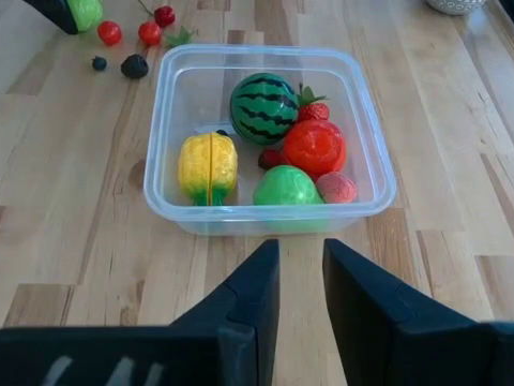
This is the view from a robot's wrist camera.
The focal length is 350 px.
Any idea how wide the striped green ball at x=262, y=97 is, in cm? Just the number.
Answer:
5.9
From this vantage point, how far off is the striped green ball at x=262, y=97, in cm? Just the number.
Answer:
29.7
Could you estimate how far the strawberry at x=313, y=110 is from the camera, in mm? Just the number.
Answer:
322
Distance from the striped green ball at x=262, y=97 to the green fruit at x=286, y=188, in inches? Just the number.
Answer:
3.6
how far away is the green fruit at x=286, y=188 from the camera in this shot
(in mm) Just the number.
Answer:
254
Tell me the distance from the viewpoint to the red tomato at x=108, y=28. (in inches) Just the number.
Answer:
15.1
